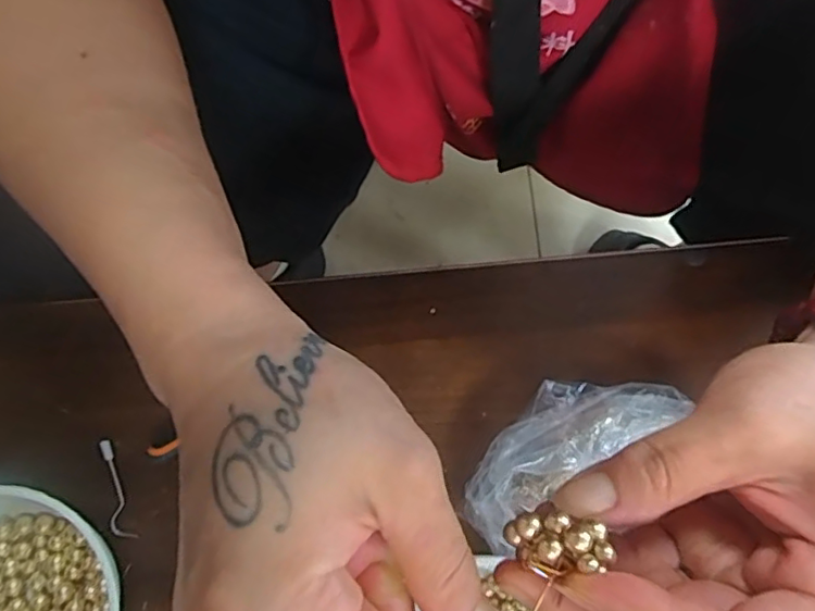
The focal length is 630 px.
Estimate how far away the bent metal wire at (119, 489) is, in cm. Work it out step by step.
Edge pixels: (99, 441), (127, 539)
Physical span ≈ 5.3 cm
Span in the image = √((127 - 99)² + (539 - 441)²) = 102 px
Distance = focal length × physical span / span in the image = 630 × 5.3 / 102 = 32.7 cm
